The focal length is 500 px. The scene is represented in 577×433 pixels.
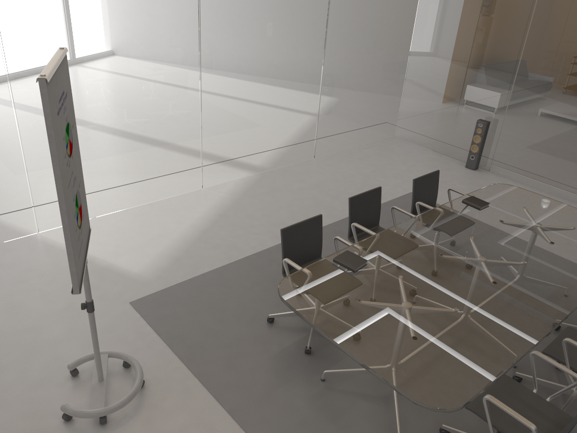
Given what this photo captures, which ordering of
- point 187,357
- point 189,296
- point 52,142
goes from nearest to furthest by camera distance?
point 52,142 → point 187,357 → point 189,296

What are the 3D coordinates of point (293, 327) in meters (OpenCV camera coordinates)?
(0.04, 0.87, 3.92)

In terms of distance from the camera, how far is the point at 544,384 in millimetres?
3450

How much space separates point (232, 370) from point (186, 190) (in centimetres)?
288

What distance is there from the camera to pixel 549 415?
9.09ft

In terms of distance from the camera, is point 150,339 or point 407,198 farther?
point 407,198

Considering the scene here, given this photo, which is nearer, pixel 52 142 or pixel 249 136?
pixel 52 142

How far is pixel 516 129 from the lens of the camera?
6.71 meters

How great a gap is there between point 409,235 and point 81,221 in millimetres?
2363

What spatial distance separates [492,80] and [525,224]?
335cm

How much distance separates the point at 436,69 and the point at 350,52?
4.79ft

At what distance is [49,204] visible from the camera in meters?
4.85

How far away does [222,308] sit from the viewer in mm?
4061

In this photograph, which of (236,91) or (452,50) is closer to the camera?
(236,91)

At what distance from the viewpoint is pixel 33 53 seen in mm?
4238

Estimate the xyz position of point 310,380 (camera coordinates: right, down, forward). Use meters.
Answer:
(0.15, 1.13, 3.44)

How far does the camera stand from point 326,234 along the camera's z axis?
5.24m

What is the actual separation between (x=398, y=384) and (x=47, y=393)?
2231mm

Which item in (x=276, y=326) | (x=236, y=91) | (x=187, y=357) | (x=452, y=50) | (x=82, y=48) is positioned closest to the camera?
(x=187, y=357)

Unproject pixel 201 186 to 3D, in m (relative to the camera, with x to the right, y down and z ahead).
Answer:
(-1.05, -0.36, 6.00)

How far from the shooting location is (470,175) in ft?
23.0

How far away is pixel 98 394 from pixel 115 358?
0.35 metres

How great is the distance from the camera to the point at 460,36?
6.97m
